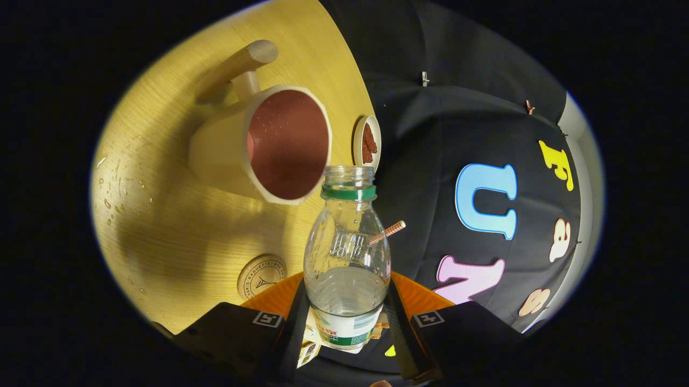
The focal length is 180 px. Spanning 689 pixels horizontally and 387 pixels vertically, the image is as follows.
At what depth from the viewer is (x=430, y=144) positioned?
0.642 metres

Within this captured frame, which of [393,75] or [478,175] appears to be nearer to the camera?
[478,175]

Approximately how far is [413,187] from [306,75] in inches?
20.80

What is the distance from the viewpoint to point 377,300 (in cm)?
10.1

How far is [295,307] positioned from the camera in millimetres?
85

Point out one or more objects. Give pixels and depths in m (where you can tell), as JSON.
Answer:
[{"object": "striped straw", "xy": [388, 231]}, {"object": "bottle", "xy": [346, 257], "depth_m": 0.097}, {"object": "cup", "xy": [268, 142]}, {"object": "counter", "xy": [162, 225]}, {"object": "round coaster", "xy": [261, 276], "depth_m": 0.204}]

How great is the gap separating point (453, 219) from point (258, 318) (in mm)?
615

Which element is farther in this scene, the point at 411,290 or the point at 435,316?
the point at 411,290

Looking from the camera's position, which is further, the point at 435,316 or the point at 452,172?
the point at 452,172

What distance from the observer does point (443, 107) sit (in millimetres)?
677

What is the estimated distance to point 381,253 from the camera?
4.06 inches

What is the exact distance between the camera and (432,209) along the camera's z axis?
22.03 inches

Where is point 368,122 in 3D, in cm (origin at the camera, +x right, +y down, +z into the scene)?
(6.3, -28.7, 51.4)

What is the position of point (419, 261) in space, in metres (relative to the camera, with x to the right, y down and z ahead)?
(0.232, 0.231, 0.520)

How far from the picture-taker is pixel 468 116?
62.9 centimetres

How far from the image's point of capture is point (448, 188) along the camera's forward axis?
563 mm

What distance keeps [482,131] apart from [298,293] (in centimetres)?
91.8

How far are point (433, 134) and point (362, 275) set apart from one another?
76.8 centimetres
